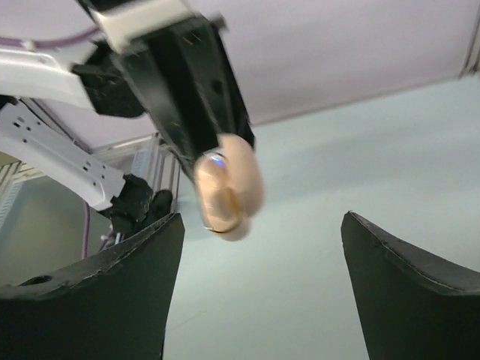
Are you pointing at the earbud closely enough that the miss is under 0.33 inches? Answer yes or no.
no
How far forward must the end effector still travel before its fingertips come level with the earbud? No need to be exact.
1 inch.
